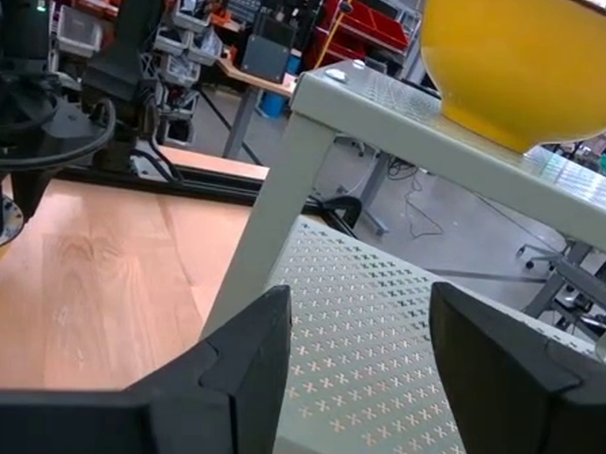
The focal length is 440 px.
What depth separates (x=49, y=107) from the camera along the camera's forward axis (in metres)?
0.347

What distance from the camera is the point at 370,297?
0.304m

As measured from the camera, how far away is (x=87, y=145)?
0.361m

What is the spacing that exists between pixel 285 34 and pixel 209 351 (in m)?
2.410

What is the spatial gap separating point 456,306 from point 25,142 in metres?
0.367

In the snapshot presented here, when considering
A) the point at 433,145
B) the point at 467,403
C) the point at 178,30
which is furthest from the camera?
the point at 178,30

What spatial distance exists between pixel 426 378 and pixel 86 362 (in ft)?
0.872

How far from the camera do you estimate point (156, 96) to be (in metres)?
0.572

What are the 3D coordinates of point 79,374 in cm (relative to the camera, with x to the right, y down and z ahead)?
(-17.3, 11.5, 33.9)

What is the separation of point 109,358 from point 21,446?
1.197 feet

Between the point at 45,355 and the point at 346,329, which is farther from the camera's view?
the point at 45,355

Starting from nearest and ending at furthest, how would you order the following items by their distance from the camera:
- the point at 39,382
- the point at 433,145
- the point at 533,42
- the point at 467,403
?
the point at 467,403, the point at 433,145, the point at 533,42, the point at 39,382

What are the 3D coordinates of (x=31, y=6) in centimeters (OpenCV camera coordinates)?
(-20.1, -16.4, 32.5)

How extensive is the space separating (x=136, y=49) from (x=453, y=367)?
0.549 meters

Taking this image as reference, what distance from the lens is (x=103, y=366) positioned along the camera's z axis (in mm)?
354

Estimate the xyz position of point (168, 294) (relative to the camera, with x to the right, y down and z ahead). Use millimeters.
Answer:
(-140, 71, 459)

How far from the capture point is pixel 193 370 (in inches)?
2.49

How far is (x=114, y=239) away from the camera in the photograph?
0.505 metres

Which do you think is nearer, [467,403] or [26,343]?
[467,403]

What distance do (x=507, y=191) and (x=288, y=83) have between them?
2.418 meters

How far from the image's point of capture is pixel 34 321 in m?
0.365

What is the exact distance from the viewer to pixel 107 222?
52.4 cm
